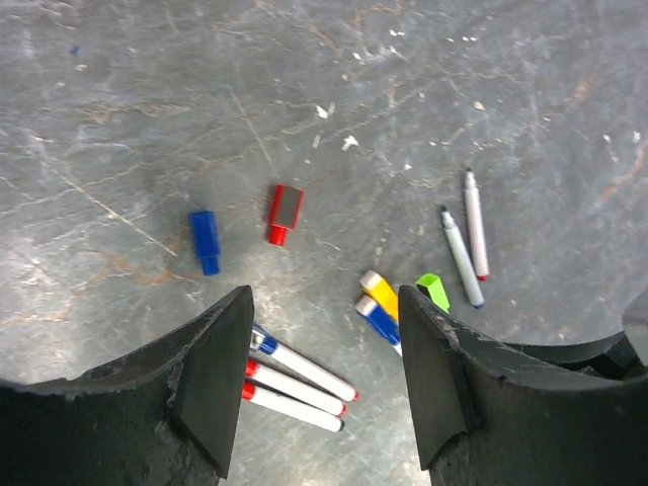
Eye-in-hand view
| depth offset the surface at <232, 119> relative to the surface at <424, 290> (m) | -0.048 |
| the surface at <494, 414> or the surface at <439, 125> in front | surface at <494, 414> |
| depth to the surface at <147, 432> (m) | 0.062 |
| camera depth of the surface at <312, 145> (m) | 0.233 |
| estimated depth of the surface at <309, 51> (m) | 0.226 |
